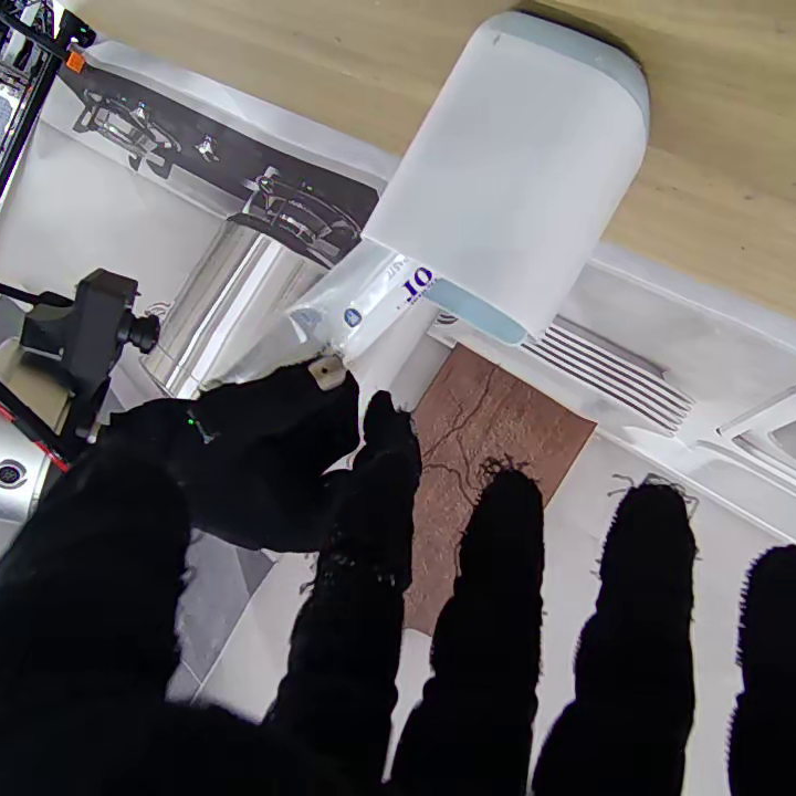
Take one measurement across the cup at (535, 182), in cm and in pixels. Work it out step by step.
Physical span ≈ 9.3 cm
Edges: (424, 119), (607, 223)
Apparent span = √((607 − 424)² + (223 − 119)²) = 210 px
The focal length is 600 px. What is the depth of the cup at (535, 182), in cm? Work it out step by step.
Depth = focal length × physical span ÷ apparent span = 600 × 9.3 ÷ 210 = 26.6 cm
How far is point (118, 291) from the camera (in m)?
0.253
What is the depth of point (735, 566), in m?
0.491
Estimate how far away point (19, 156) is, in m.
0.971
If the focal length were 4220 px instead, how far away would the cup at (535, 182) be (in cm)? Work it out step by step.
Depth = focal length × physical span ÷ apparent span = 4220 × 9.3 ÷ 210 = 186.9 cm
